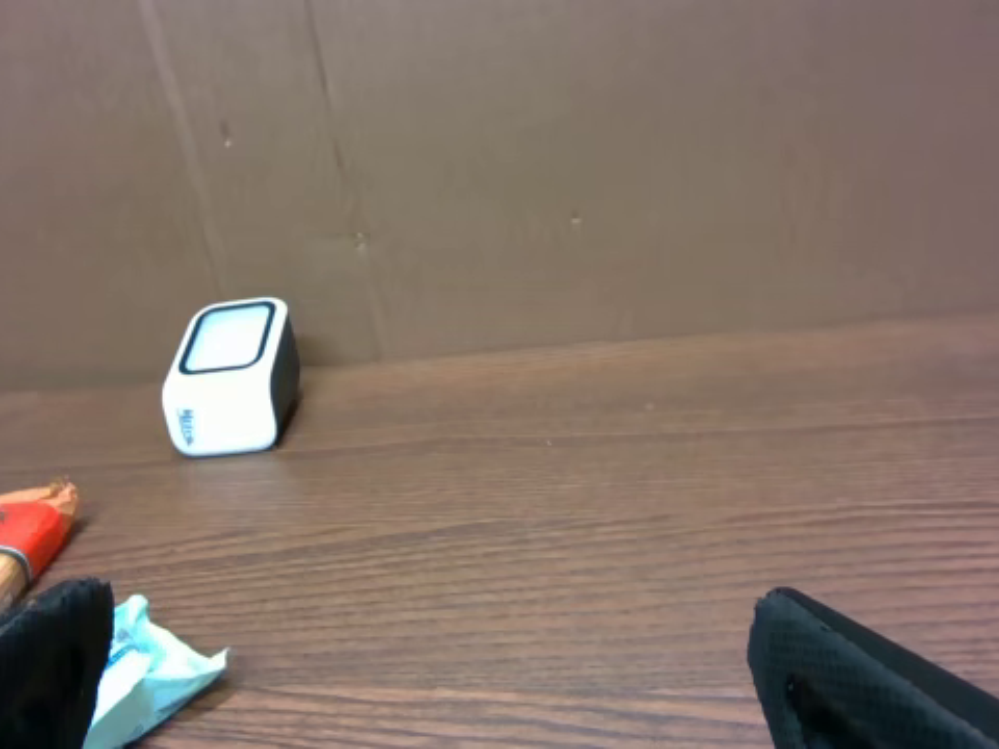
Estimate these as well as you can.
Prompt: Gripper vs the teal packet in the camera picture: move up or move down to point straight at it?
Response: down

Prompt: Does the TCP fall short of the teal packet after 9 inches along its heading? Yes or no?
Response: no

Prompt: Looking down from my wrist, is the teal packet off to my left? Yes or no?
Response: yes

